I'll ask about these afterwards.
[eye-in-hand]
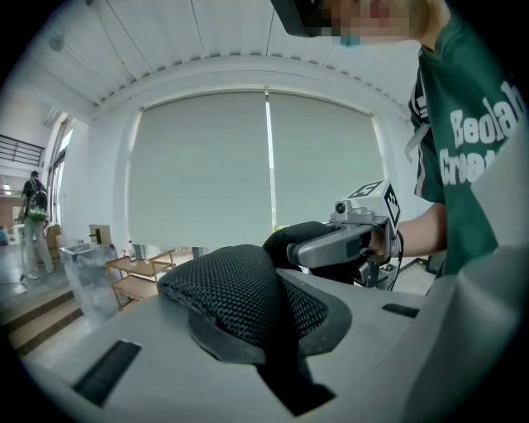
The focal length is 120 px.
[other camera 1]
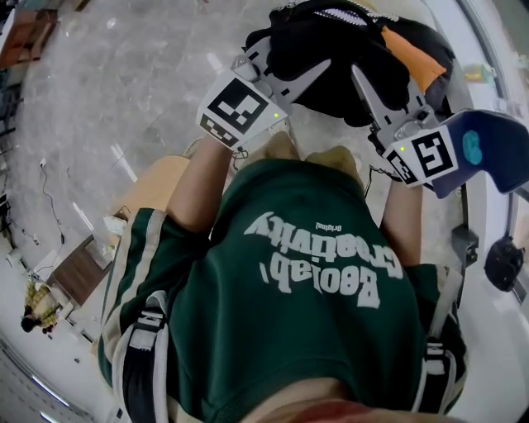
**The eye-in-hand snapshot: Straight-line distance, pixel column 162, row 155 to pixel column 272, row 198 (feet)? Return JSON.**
{"result_ft": 4.8}

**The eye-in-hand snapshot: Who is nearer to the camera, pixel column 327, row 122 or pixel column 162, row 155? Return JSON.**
{"result": "pixel column 162, row 155"}

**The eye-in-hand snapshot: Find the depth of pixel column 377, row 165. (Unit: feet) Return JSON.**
{"result_ft": 5.1}

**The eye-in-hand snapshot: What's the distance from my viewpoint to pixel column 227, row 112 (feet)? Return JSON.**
{"result_ft": 4.3}

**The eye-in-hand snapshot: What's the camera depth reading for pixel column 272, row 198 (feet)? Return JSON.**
{"result_ft": 4.4}

